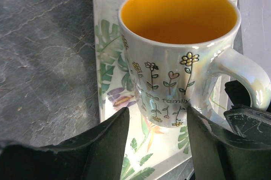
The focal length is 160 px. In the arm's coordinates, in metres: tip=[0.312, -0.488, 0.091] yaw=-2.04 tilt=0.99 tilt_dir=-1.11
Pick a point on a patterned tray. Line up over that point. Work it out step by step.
Patterned tray: at (106, 45)
Where the gripper would land: (157, 110)
Error right in the image ≈ -0.013 m
Error up in the image ≈ 0.064 m
Image right, in the arm's axes = (cos(yaw), sin(yaw)) = (cos(-2.04), sin(-2.04)) = (-0.452, -0.892)
Image up, in the arm's axes = (-sin(yaw), cos(yaw)) = (0.892, -0.452)
Move = error right · image right + error up · image up = -0.013 · (-0.452, -0.892) + 0.064 · (0.892, -0.452) = (0.063, -0.017) m
New position = tip + move = (0.312, -0.488) + (0.063, -0.017) = (0.375, -0.505) m
Distance to move = √(0.063² + (-0.017)²) = 0.065 m
Already lined up (within 0.02 m)? 0.065 ≥ 0.02, so no
